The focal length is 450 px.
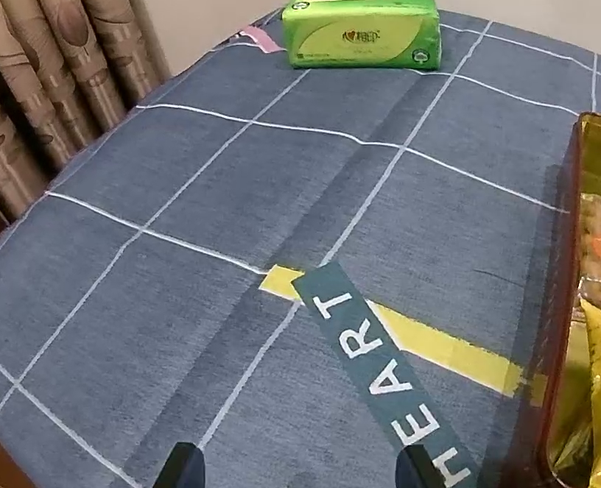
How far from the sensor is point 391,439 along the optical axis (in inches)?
6.90

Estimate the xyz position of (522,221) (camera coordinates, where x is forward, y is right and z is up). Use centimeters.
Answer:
(24.8, 13.2, 1.8)

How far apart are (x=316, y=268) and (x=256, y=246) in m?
0.04

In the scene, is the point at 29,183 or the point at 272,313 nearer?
the point at 272,313

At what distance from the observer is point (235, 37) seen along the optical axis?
48.5cm

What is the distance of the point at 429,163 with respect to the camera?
288mm

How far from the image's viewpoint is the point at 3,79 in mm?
592

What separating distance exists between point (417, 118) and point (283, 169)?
0.11 m

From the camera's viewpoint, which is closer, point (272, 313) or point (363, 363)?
point (363, 363)

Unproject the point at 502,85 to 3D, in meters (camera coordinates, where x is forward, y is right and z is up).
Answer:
(0.354, 0.174, 0.147)

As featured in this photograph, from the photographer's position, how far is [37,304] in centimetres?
25.6

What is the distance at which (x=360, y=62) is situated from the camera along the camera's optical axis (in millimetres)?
385

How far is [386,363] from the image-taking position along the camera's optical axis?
0.653 feet

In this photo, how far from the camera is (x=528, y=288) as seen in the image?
0.712 ft

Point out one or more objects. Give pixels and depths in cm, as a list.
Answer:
- worktop (174, 266): 25.7 cm
- green tissue pack (362, 26): 35.8 cm

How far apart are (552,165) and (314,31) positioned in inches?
8.87

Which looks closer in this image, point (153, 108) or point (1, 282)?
point (1, 282)

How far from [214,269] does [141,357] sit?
0.06 m
